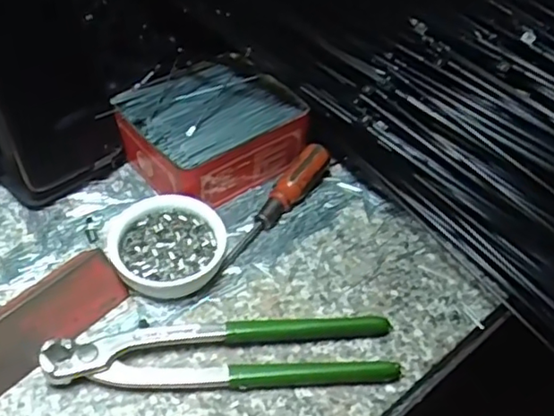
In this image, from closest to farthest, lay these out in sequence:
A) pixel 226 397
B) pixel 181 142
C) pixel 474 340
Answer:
1. pixel 226 397
2. pixel 474 340
3. pixel 181 142

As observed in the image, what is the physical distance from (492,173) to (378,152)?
0.255 ft

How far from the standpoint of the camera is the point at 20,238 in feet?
1.409

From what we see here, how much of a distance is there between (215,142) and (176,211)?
2.30 inches

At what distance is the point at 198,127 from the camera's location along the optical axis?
461mm

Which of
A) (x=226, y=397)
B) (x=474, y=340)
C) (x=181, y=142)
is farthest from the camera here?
(x=181, y=142)

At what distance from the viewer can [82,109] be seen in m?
0.444

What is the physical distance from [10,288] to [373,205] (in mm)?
257

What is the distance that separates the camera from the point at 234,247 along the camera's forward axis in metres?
0.432

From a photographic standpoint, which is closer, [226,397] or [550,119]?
[226,397]

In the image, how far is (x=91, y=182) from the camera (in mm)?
471

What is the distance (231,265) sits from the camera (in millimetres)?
424

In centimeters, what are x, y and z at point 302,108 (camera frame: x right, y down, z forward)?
(2.0, -7.6, 48.6)

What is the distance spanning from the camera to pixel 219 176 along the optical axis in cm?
44.2

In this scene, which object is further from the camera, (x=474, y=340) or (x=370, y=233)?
(x=370, y=233)

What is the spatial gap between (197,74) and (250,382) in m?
0.254

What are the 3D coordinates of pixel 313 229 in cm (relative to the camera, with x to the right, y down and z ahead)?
(2.6, 1.5, 45.4)

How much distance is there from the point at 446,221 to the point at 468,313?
0.066 meters

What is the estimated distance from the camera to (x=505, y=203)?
1.389 ft

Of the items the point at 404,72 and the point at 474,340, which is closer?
the point at 474,340

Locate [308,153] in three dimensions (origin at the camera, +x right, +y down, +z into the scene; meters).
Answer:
(0.023, -0.040, 0.474)

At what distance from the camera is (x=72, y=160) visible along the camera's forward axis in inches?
17.63

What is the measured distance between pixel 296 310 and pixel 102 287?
123 mm
